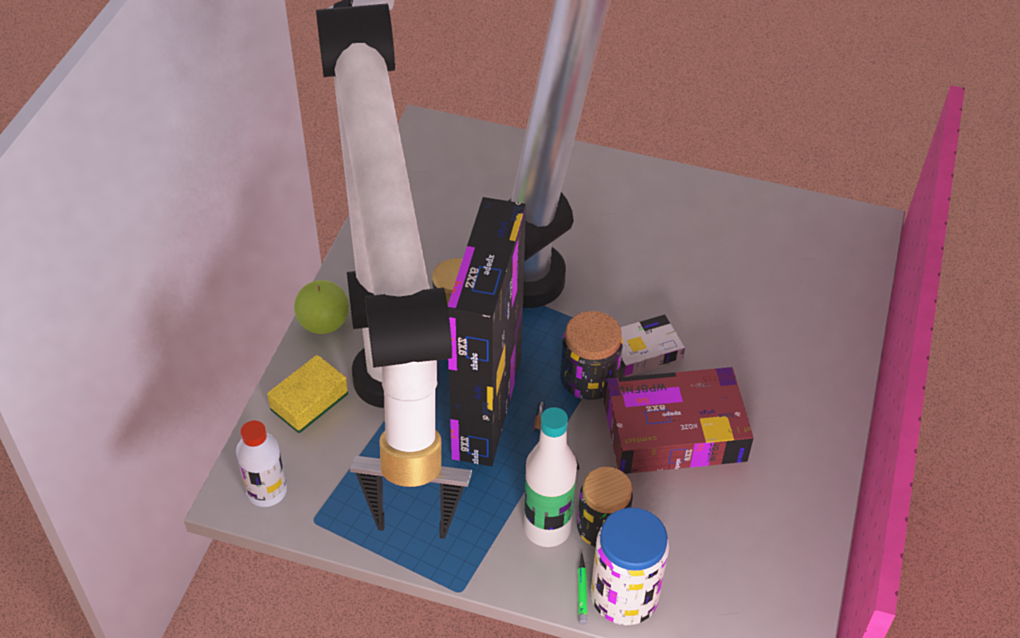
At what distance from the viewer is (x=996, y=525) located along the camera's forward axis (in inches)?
95.64

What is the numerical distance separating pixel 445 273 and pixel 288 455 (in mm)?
318

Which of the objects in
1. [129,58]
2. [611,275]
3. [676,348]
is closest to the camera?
[129,58]

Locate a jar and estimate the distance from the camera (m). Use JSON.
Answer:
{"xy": [629, 565], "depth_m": 1.506}

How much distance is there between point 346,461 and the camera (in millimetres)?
1758

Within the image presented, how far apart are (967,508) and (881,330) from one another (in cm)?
70.1

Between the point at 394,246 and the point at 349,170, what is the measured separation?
0.239 meters

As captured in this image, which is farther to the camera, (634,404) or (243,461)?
(634,404)

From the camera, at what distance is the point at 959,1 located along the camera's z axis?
343.3 cm

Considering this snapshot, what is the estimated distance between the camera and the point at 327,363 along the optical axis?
181.5 centimetres

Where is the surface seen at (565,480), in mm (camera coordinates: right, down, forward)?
(65, 189, 1575)

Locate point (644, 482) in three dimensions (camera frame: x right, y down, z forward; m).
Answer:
(0.174, 0.212, 1.742)

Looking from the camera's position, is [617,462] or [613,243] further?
[613,243]

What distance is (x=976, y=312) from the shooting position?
275.7 cm

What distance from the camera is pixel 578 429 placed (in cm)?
179.6

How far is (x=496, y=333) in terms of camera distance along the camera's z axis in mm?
1579

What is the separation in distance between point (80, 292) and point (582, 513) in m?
0.698

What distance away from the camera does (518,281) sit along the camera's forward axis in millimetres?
1696
